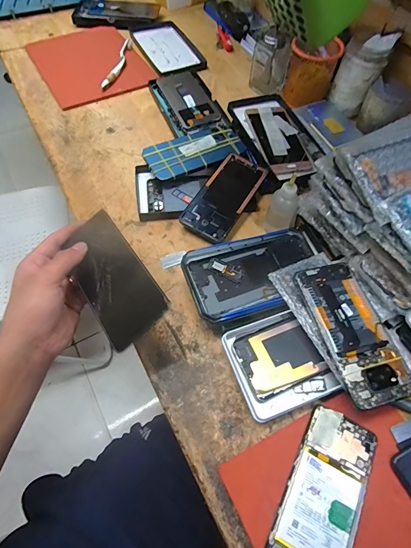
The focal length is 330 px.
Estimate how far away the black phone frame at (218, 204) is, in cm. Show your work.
Edges: (248, 161), (197, 235)
Physical size ≈ 13.4 cm
Size in pixels = sqrt((248 - 197)^2 + (235 - 161)^2) = 90 px
Distance = focal length * physical size / size in pixels = 330 * 13.4 / 90 = 49.1 cm
